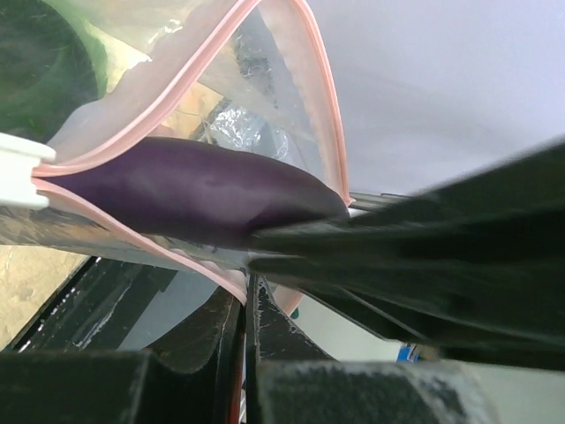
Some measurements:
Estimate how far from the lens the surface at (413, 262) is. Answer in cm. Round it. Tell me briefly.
Roughly 14 cm.
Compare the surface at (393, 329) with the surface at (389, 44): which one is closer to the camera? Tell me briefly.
That would be the surface at (393, 329).
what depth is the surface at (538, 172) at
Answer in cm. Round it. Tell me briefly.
I'd say 12 cm.
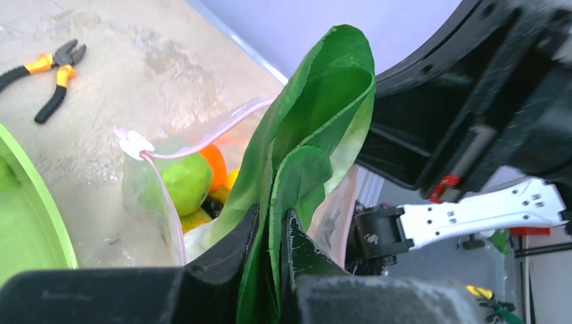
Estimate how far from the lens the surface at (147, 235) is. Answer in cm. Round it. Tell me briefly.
Roughly 39 cm.
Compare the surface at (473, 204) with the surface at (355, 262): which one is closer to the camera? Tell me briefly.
That would be the surface at (473, 204).
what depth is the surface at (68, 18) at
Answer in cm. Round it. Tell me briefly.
I'd say 45 cm.
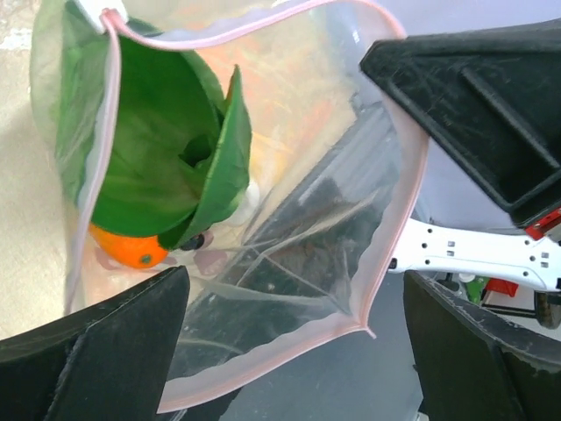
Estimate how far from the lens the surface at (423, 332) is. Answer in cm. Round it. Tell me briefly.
Roughly 11 cm.
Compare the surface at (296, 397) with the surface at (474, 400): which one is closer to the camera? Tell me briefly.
That would be the surface at (474, 400).
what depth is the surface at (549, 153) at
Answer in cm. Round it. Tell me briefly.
I'd say 13 cm.
